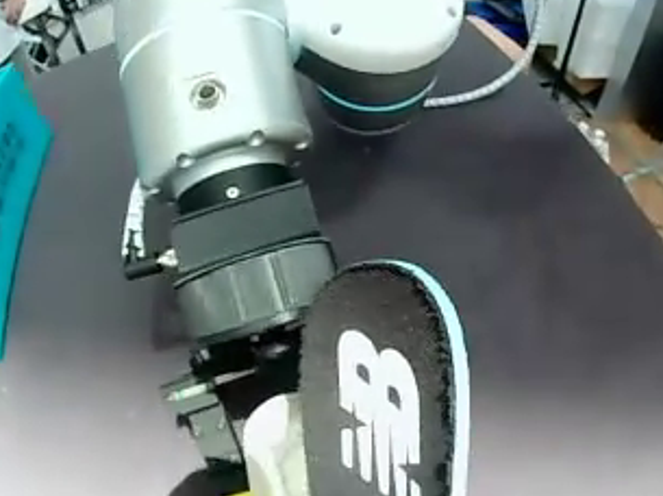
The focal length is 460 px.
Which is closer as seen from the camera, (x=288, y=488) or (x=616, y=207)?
(x=288, y=488)

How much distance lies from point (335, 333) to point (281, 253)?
4.0 cm

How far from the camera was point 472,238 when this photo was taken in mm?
380

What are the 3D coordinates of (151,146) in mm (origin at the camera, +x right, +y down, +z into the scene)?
(-89, -54, 214)

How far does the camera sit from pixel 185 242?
209 mm

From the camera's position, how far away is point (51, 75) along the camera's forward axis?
73.5 centimetres

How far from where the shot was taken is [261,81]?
0.217 meters

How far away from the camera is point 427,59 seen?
260 mm

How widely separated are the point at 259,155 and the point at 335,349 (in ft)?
0.384

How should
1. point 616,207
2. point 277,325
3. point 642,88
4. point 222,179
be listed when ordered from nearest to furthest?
point 277,325 < point 222,179 < point 616,207 < point 642,88

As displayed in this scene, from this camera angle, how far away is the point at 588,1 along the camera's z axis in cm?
140.0

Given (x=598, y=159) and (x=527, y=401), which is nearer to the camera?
(x=527, y=401)

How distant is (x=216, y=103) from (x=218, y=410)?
155 mm

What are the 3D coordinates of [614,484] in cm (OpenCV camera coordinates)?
(19.4, 15.3, 24.1)

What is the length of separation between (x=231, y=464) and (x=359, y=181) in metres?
0.282

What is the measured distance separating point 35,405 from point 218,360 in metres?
0.217

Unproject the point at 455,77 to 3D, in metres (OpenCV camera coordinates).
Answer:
(0.148, -0.225, 0.548)

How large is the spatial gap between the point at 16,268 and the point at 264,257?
40.6cm

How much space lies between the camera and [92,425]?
0.993 feet

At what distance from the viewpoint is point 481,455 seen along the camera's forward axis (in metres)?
0.266

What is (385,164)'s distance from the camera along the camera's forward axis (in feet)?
1.457

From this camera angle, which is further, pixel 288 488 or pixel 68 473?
pixel 68 473

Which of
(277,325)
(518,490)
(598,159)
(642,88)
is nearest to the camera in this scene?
(277,325)
